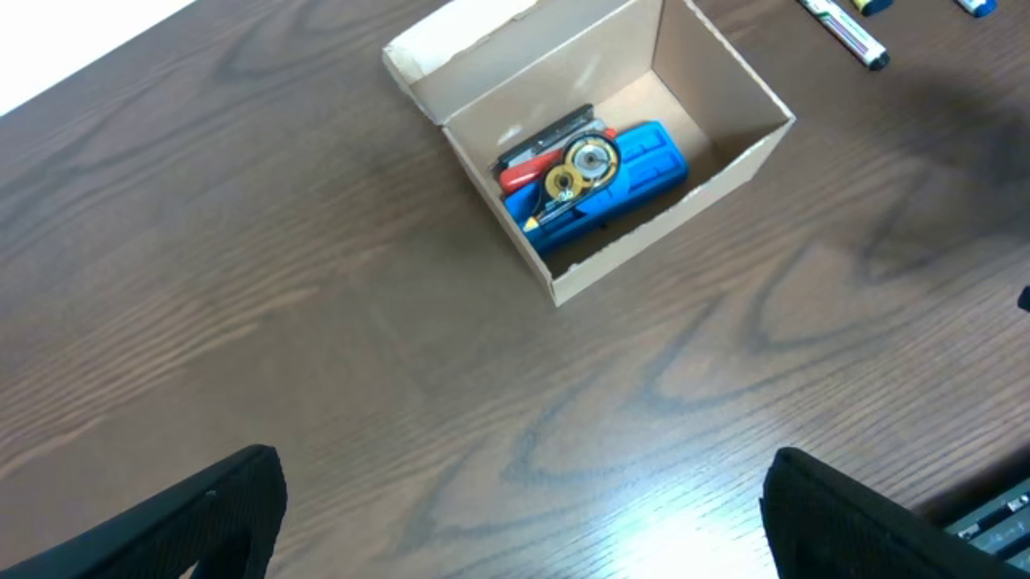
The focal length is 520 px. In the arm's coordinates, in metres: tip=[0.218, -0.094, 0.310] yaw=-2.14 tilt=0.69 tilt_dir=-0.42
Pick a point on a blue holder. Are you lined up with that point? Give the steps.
Blue holder: at (652, 171)
Where the gripper would land if it went straight down: (564, 425)
Gap right in the picture ≈ 0.073 m
Gap up in the picture ≈ 0.198 m
Picture right, in the arm's axes = (cos(yaw), sin(yaw)) = (cos(-2.14), sin(-2.14)) = (-0.539, -0.842)
Picture up, in the arm's axes = (-sin(yaw), cos(yaw)) = (0.842, -0.539)
Move = gap right × picture right + gap up × picture up = 0.073 × (-0.539, -0.842) + 0.198 × (0.842, -0.539) = (0.127, -0.168) m
Goal = tip + move = (0.218, -0.094) + (0.127, -0.168) = (0.345, -0.262) m
Distance to move = √(0.127² + (-0.168)²) = 0.211 m
Lined up (within 0.02 m)? 0.211 ≥ 0.02, so no
